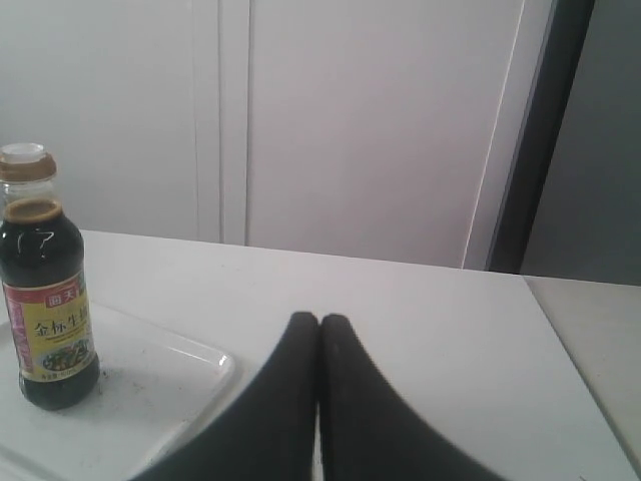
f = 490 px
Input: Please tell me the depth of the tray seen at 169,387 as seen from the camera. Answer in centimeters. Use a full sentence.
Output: Relative to the camera, the tray seen at 169,387 sits at a depth of 48.1 centimeters.
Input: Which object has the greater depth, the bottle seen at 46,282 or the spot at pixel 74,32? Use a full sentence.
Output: Of the bottle seen at 46,282 and the spot at pixel 74,32, the camera is farther from the spot at pixel 74,32.
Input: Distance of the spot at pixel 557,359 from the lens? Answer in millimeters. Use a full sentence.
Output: The spot at pixel 557,359 appears at a camera distance of 567 millimeters.
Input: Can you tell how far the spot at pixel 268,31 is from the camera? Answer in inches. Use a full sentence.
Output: Along the camera's viewing axis, the spot at pixel 268,31 is 42.3 inches out.
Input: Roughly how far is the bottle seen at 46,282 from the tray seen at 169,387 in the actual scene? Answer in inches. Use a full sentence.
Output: A straight line from the bottle seen at 46,282 to the tray seen at 169,387 would be 6.2 inches long.
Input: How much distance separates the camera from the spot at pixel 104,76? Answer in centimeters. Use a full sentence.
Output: The z-distance from the camera to the spot at pixel 104,76 is 114.1 centimeters.
